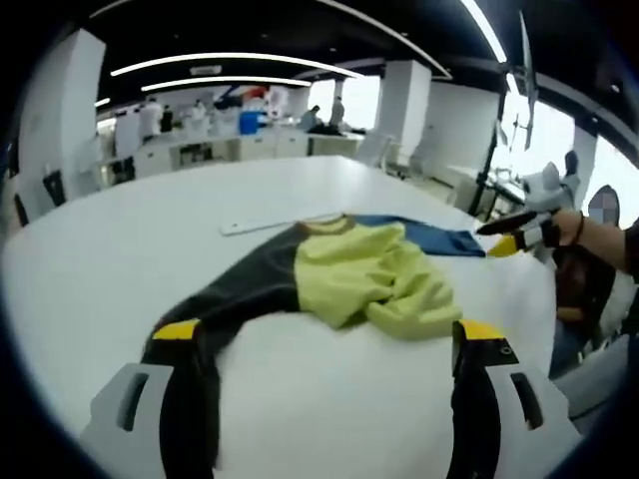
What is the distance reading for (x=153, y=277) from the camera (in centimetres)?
24.1

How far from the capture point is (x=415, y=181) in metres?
3.822

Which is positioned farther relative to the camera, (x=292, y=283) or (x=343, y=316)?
(x=292, y=283)

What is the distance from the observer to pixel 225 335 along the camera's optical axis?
0.194m

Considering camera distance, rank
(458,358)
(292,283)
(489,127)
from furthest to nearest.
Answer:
(489,127) → (292,283) → (458,358)

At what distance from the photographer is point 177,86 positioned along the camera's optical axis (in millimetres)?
3732

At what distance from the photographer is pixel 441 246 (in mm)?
421

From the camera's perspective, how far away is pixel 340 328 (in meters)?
0.235

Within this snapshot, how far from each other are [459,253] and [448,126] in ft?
15.840

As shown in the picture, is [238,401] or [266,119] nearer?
[238,401]

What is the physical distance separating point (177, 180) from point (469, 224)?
39.75 inches

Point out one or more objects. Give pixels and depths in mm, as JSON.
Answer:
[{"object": "dark grey sleeve", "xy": [245, 289], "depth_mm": 258}, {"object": "thin pale strip", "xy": [262, 226], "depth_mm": 407}]

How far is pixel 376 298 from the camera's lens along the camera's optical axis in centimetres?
24.7

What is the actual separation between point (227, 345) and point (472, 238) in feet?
1.902

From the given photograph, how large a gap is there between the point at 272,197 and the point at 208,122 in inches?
71.28

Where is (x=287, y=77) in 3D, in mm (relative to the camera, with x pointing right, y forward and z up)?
(-1316, 5369, 5091)

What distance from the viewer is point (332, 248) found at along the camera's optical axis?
353mm

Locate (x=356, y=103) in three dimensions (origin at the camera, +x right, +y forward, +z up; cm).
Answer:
(78.6, 492.8, 357.9)
